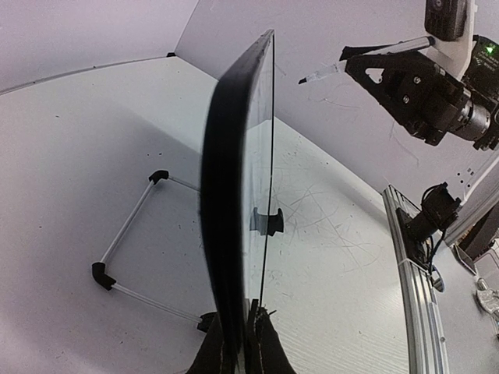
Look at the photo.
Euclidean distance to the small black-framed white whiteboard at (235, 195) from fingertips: 7.3 cm
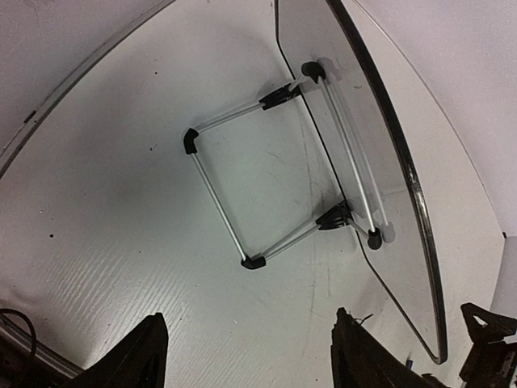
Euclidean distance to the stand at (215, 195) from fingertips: 19.8 cm
